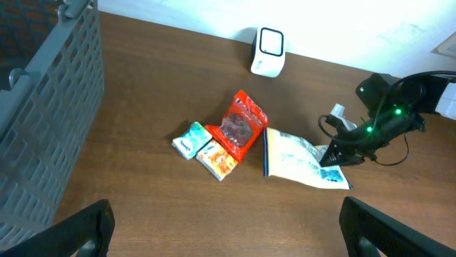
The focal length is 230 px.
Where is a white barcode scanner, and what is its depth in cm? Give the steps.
Position in the image: (268, 43)
Opposite edges: (266, 76), (270, 28)
Apparent span = sqrt((270 - 266)**2 + (76 - 28)**2) = 48 px
True span ~ 13.6 cm
Distance from the camera = focal length * true span / apparent span = 230 * 13.6 / 48 = 65.2 cm
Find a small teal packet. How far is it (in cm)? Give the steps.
Position in the image: (190, 142)
Opposite edges: (179, 152), (203, 128)
Apparent span = sqrt((203 - 179)**2 + (152 - 128)**2) = 34 px
True span ~ 7.4 cm
Distance from the camera = focal length * true span / apparent span = 230 * 7.4 / 34 = 50.1 cm
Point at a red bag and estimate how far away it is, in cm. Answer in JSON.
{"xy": [246, 121], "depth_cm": 54.6}
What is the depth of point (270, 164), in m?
0.516
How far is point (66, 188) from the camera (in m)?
0.407
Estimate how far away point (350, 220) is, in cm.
8.8
